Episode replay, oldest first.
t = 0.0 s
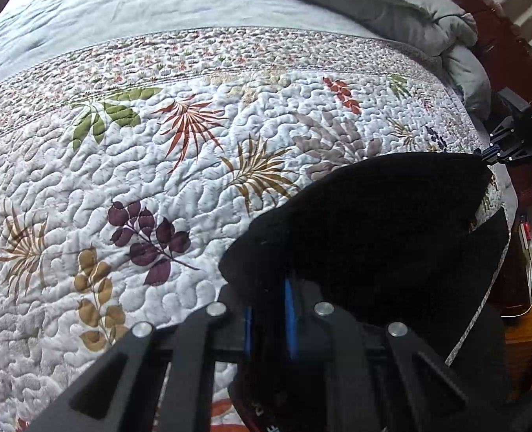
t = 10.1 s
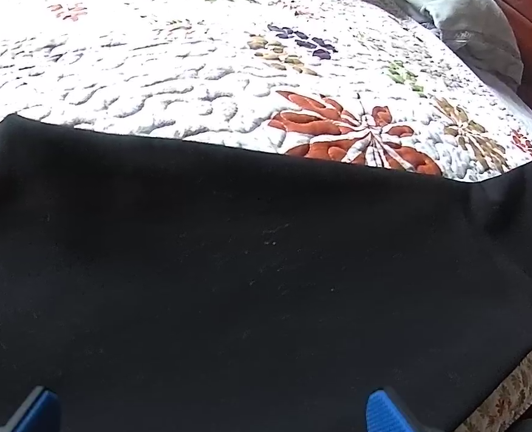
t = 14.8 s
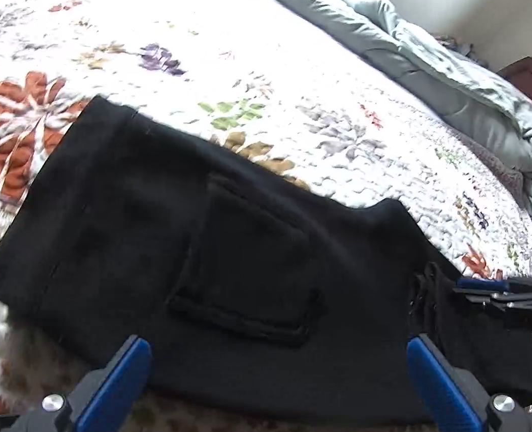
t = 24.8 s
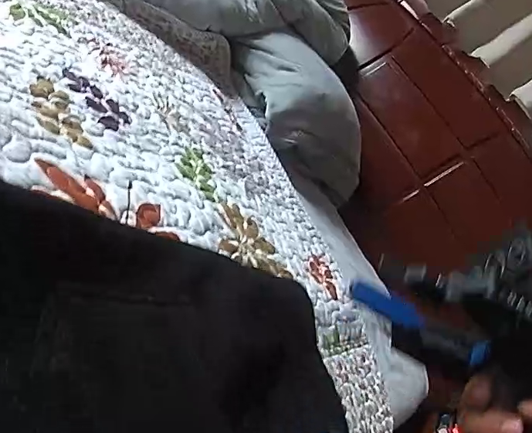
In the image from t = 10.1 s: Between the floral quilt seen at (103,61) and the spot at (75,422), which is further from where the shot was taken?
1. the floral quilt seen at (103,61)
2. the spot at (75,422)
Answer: 1
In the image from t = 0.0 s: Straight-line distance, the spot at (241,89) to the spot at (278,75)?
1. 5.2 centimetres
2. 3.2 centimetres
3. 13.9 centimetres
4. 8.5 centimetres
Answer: 4
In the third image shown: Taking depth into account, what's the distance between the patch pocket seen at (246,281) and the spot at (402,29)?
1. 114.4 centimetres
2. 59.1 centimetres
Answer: 1
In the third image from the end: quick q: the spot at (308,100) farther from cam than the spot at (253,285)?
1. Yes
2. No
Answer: 1
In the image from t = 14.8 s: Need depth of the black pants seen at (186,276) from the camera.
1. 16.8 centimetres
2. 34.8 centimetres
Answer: 1
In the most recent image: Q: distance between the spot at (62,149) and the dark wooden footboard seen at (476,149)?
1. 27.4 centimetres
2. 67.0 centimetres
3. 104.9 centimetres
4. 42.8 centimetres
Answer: 3
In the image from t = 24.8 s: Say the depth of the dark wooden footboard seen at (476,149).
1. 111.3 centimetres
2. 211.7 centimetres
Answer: 1
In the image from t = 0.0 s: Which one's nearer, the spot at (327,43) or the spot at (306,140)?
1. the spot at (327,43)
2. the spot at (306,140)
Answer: 2
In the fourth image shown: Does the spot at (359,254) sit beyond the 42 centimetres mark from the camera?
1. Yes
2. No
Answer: 1
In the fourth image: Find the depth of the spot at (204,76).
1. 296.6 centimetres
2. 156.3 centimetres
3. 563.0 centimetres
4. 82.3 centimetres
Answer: 4
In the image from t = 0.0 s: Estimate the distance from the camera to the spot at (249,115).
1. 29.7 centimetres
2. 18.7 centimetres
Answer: 1
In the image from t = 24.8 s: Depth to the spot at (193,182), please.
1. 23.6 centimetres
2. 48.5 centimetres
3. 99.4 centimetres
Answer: 2
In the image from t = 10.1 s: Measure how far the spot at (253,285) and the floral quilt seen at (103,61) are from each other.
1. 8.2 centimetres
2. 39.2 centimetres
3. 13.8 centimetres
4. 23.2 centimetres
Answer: 4
